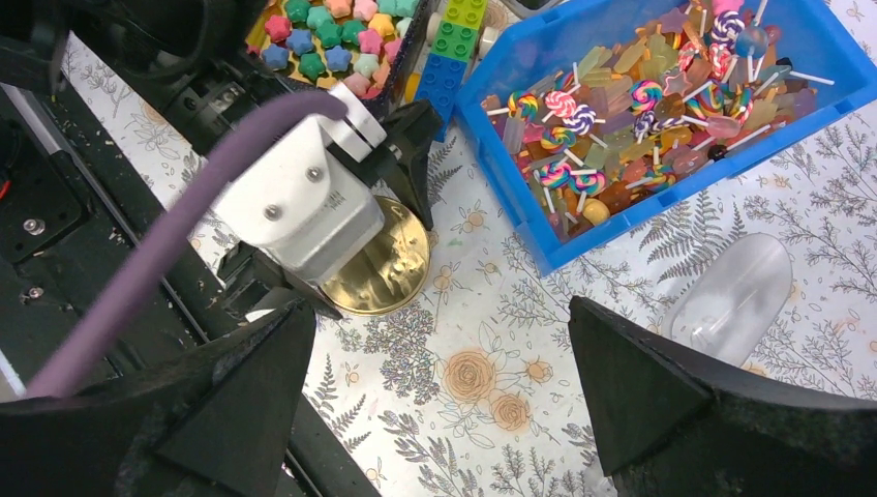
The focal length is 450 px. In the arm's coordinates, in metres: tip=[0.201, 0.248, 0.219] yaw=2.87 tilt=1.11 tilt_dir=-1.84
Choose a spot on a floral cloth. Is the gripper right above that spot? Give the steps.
Floral cloth: pixel (443, 390)
Where the gripper would land: (442, 338)
Error right in the picture ~ 0.000 m
Error up in the picture ~ -0.041 m
Picture right, in the arm's axes = (cos(yaw), sin(yaw)) = (cos(2.87), sin(2.87)) = (-0.963, 0.268)
Picture up, in the arm's axes = (-sin(yaw), cos(yaw)) = (-0.268, -0.963)
Move = error right * picture right + error up * picture up = 0.000 * (-0.963, 0.268) + (-0.041) * (-0.268, -0.963) = (0.011, 0.039) m
Target = tip + move = (0.201, 0.248) + (0.011, 0.039) = (0.212, 0.287) m
Distance to move = sqrt(0.011**2 + 0.039**2) = 0.041 m
Lined up (within 0.02 m)? 0.041 >= 0.02, so no
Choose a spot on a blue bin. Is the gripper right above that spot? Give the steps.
Blue bin: pixel (546, 41)
Where the gripper would land: (442, 338)
Error right in the picture ~ 0.073 m
Error up in the picture ~ 0.199 m
Picture right, in the arm's axes = (cos(yaw), sin(yaw)) = (cos(2.87), sin(2.87)) = (-0.963, 0.268)
Picture up, in the arm's axes = (-sin(yaw), cos(yaw)) = (-0.268, -0.963)
Move = error right * picture right + error up * picture up = 0.073 * (-0.963, 0.268) + 0.199 * (-0.268, -0.963) = (-0.124, -0.172) m
Target = tip + move = (0.201, 0.248) + (-0.124, -0.172) = (0.077, 0.076) m
Distance to move = sqrt((-0.124)**2 + (-0.172)**2) = 0.212 m
Lined up (within 0.02 m)? 0.212 >= 0.02, so no
